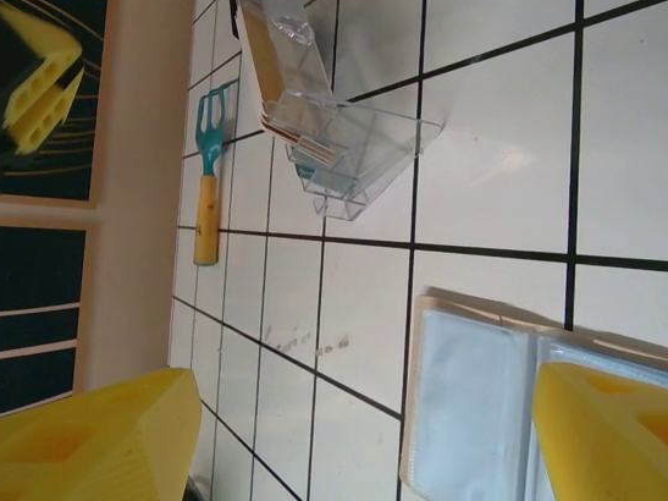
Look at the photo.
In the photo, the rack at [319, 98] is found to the left of the gripper.
